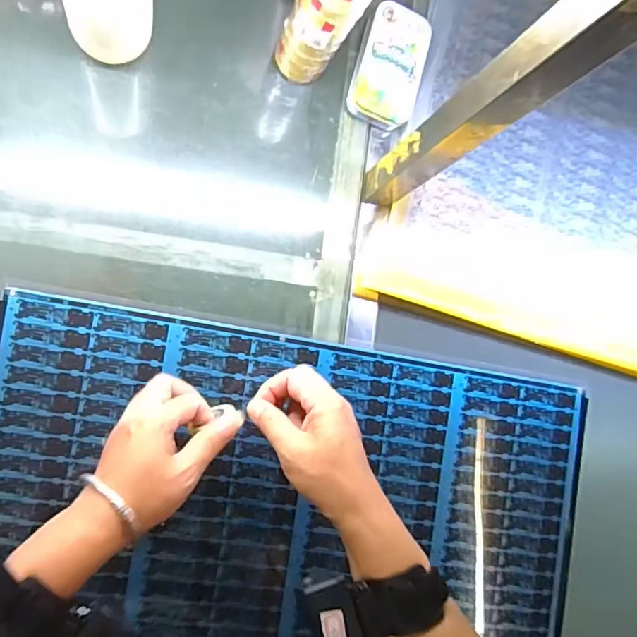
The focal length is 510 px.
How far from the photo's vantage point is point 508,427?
571mm

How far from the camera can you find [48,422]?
0.41 m

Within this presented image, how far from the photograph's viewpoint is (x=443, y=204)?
0.56 m

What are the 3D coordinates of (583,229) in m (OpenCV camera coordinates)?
(0.278, -0.092, 0.609)

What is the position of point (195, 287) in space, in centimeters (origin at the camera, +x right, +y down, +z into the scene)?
(-11.6, -2.9, 47.1)

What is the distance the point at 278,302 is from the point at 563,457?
0.35m

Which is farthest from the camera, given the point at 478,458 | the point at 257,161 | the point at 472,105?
the point at 478,458

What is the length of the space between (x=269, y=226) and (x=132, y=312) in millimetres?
155

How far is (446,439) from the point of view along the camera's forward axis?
0.55m

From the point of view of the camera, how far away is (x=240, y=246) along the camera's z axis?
0.50m

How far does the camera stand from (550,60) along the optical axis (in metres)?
0.31

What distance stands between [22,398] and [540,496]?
533 mm

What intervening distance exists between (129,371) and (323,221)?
237 millimetres

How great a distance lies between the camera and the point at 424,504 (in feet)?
1.74

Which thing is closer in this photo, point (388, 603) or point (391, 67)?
point (388, 603)

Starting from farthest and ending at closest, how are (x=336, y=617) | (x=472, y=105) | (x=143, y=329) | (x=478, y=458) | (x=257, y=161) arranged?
1. (x=478, y=458)
2. (x=257, y=161)
3. (x=143, y=329)
4. (x=472, y=105)
5. (x=336, y=617)

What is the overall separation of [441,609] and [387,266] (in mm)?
314

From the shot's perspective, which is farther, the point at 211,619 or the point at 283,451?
the point at 211,619

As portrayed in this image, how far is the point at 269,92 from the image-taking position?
52.0 cm

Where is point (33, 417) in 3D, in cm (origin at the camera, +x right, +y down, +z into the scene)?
(-24.8, 8.7, 41.0)

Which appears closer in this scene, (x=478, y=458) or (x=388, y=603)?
(x=388, y=603)

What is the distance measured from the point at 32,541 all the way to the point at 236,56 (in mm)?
457

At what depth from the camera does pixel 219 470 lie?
462 millimetres
